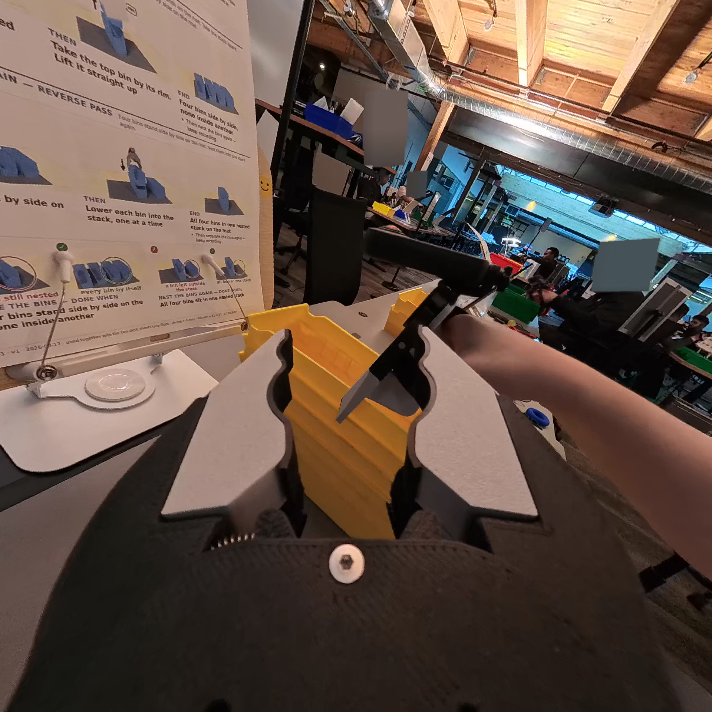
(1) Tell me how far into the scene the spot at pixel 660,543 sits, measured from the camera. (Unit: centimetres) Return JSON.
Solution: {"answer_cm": 174.8}
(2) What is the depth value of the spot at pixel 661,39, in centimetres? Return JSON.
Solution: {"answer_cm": 324.0}
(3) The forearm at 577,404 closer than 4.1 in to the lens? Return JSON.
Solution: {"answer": false}
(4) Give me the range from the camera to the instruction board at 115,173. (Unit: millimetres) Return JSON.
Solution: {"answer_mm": 249}
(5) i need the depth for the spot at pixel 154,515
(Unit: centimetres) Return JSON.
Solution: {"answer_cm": 6.1}
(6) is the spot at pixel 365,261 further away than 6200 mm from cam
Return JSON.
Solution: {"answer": false}
